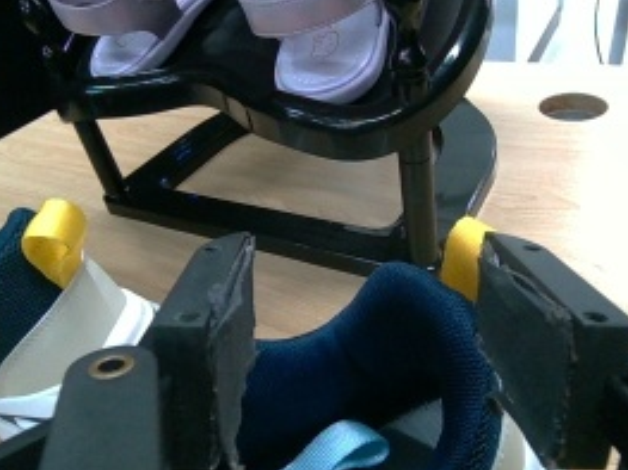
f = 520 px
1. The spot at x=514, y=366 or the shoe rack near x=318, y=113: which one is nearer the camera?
the spot at x=514, y=366
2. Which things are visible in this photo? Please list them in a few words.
Sandals, black rack, blue shoes, gripper jaws, wooden table
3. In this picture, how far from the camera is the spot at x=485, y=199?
around 33.2 cm
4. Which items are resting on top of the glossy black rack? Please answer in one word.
Sandals
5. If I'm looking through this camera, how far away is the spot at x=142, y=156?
around 47.4 cm
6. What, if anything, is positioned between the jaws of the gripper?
A dark blue shoe with a yellow tab is between the jaws.
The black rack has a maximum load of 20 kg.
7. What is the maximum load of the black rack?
The maximum load of the black rack is 20 kg.
